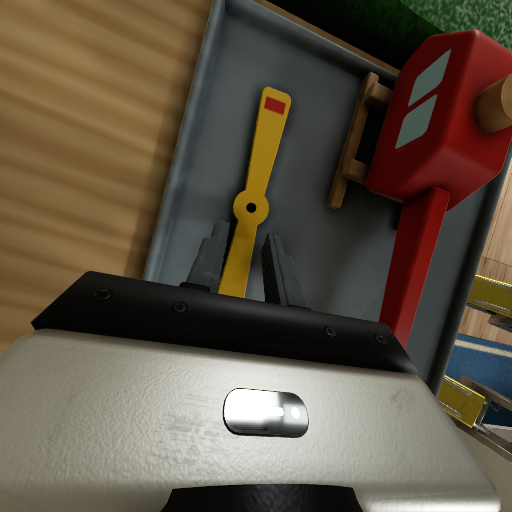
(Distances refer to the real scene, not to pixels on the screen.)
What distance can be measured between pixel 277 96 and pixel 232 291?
0.579 ft

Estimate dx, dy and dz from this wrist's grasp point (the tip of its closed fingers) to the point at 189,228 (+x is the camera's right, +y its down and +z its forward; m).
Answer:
(-0.052, -0.010, 0.019)

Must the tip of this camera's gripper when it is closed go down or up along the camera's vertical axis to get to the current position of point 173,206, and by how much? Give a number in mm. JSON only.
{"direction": "up", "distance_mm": 29}

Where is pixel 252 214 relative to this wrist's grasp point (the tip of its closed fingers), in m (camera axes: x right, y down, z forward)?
(0.005, -0.023, 0.019)

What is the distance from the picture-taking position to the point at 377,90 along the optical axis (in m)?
0.169

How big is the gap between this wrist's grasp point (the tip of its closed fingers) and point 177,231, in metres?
0.065

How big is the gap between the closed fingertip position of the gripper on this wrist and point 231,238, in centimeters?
3.0

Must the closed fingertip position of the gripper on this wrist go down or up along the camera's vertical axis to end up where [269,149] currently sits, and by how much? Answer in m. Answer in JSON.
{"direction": "up", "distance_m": 0.080}

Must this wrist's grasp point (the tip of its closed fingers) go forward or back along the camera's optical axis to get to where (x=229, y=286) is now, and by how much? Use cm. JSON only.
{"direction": "forward", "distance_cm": 2.1}

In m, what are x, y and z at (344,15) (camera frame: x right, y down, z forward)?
(0.085, -0.232, 0.184)

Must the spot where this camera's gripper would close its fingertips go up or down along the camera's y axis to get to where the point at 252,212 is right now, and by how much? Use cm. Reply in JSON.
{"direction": "up", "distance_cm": 2.7}

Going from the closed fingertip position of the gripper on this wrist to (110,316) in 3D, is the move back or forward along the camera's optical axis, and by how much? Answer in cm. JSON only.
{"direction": "back", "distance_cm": 10.3}

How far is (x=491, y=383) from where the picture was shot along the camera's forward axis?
1.239 meters

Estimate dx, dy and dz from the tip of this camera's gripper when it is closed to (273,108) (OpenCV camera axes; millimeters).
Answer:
(23, -115, 15)

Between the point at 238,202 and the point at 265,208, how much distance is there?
25mm

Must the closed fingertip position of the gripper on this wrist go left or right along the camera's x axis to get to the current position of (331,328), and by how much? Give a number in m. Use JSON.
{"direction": "right", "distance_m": 0.034}

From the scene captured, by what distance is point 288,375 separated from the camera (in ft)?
0.161

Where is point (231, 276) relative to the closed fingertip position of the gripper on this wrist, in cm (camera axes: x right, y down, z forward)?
(-1.4, 3.3, 2.0)

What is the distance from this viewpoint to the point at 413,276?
12.9 centimetres
